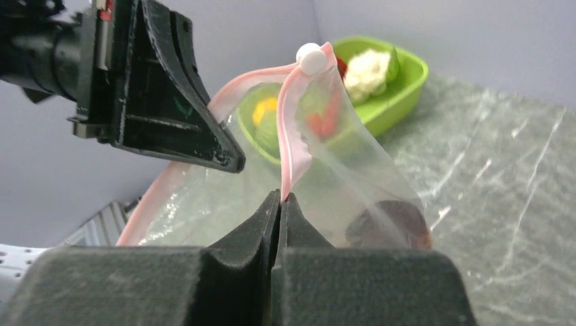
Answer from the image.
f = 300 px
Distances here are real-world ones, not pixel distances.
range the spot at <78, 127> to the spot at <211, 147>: 0.082 meters
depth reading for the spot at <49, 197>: 0.624 meters
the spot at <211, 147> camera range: 0.204 meters
